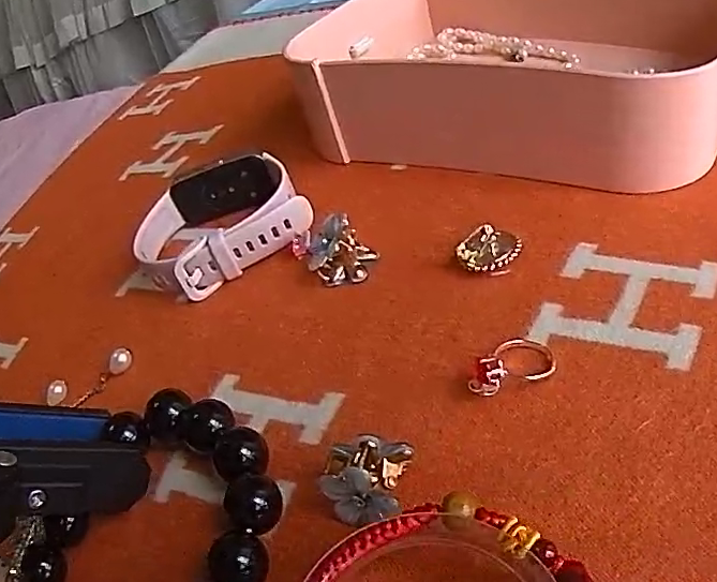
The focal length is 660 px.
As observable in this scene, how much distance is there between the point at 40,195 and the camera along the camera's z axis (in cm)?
39.7

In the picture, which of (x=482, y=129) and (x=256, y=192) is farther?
(x=256, y=192)

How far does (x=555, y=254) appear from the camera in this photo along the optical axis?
0.199 meters

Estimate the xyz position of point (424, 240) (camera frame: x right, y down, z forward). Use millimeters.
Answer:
(22, -17, 222)

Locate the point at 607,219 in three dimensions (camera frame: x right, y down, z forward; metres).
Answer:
(0.079, -0.026, 0.205)

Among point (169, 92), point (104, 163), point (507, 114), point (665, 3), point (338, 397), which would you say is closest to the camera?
point (338, 397)

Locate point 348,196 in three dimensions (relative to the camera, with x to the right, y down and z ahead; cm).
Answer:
(-0.5, -3.7, 25.7)

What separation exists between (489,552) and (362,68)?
0.180 m

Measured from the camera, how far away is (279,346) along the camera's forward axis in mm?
207

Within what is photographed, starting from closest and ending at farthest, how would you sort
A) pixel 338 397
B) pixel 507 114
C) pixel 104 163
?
pixel 338 397 → pixel 507 114 → pixel 104 163

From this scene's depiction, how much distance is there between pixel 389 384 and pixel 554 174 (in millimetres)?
99

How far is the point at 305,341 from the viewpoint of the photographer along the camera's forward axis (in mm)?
204

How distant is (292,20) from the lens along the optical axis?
0.467 meters

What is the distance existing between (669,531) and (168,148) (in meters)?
0.325

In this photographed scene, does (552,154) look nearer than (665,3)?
Yes

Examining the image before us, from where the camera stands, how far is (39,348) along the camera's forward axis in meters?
0.264

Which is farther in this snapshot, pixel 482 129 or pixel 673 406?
pixel 482 129

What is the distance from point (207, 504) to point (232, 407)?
0.104 ft

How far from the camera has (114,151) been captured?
1.291 ft

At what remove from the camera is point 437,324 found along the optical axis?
0.191 m

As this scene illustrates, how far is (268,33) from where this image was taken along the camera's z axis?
1.512 feet

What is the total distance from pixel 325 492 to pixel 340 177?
151 millimetres
